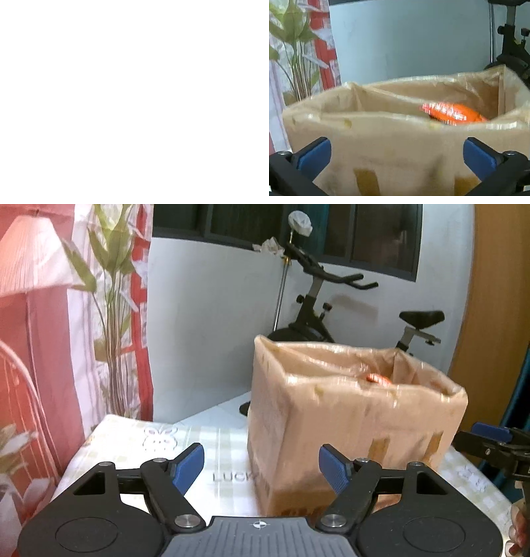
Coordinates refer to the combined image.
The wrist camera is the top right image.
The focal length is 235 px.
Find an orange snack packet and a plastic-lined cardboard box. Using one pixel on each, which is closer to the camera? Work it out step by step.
Orange snack packet: at (452, 112), depth ≈ 31.7 cm
Plastic-lined cardboard box: at (410, 151), depth ≈ 21.4 cm
Depths: 21.4 < 31.7
Closer: plastic-lined cardboard box
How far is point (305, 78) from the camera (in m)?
0.79
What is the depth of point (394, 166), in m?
0.23
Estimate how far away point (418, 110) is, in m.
0.41
